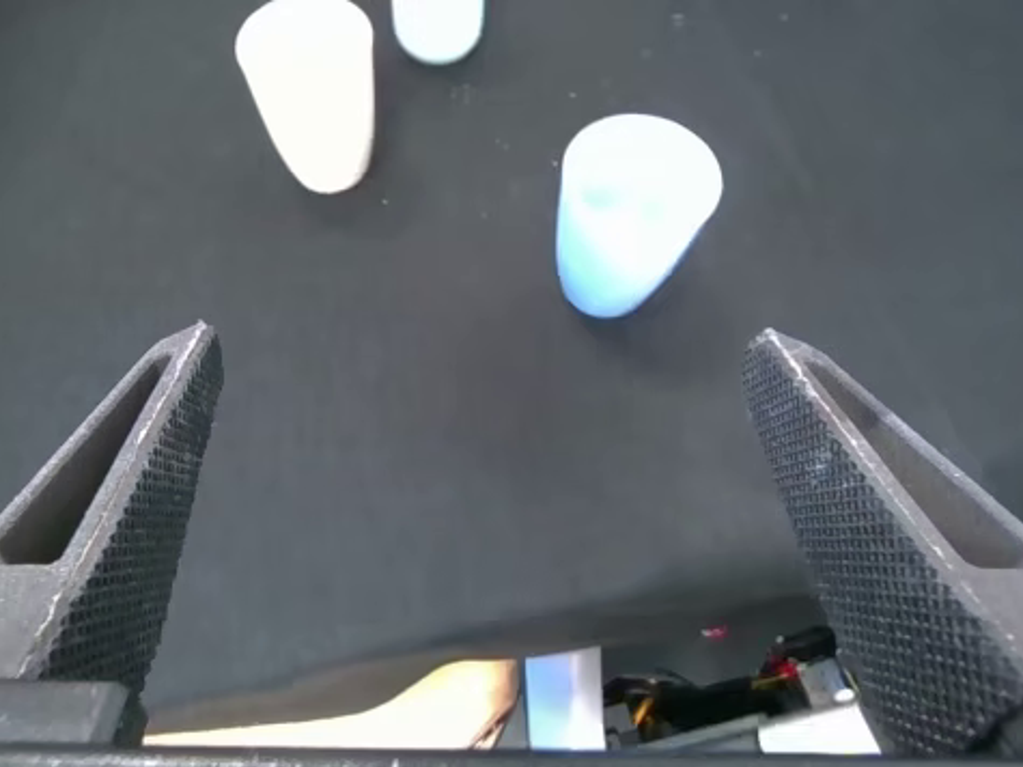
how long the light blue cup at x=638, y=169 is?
roughly 0.107 m

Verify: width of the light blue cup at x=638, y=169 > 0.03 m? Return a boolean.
true

